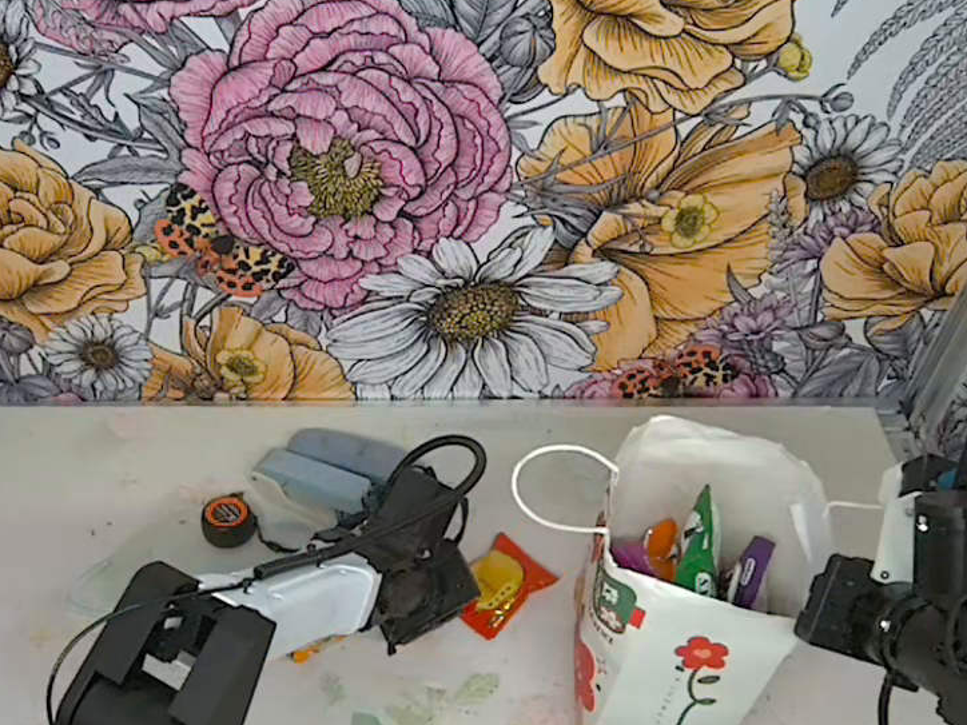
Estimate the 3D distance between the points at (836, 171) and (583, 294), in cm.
28.4
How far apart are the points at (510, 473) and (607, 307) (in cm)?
42.7
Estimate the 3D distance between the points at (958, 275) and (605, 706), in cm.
68.5
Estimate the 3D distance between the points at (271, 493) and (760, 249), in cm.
59.9
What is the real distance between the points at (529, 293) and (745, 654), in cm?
52.7
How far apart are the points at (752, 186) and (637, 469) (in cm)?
35.9
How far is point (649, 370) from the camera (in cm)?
124.3
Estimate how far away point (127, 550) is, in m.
1.095
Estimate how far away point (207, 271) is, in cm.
111.1
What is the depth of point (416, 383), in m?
1.252
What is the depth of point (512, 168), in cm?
102.6
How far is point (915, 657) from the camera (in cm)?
61.5
